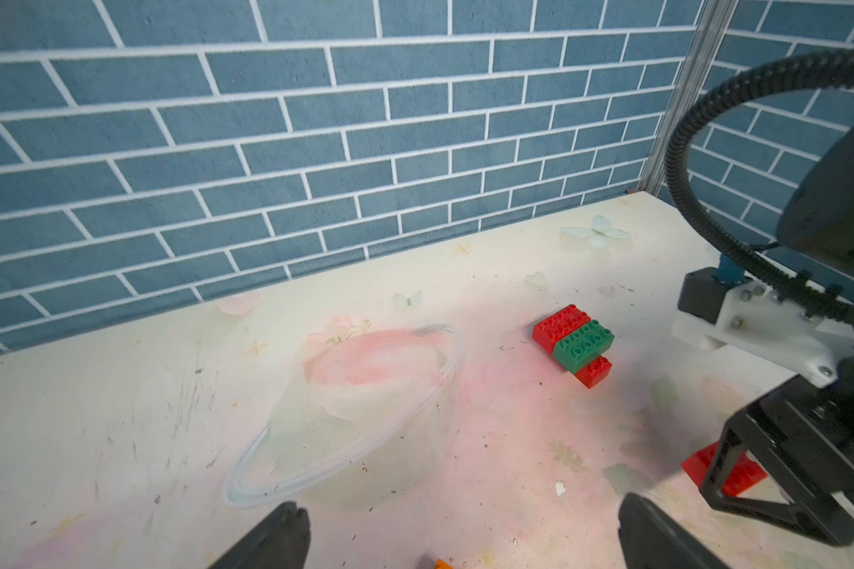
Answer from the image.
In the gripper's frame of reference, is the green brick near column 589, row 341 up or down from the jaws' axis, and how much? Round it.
0.10 m down
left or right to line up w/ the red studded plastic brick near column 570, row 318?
Right
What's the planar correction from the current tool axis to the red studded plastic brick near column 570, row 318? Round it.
0.12 m right / 0.09 m down
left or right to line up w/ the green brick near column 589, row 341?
Right
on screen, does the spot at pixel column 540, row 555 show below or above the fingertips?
Below
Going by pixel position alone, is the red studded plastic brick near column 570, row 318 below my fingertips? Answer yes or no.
No
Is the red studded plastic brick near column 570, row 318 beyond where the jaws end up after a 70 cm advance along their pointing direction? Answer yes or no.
No
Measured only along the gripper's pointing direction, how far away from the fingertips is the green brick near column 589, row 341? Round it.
0.24 m
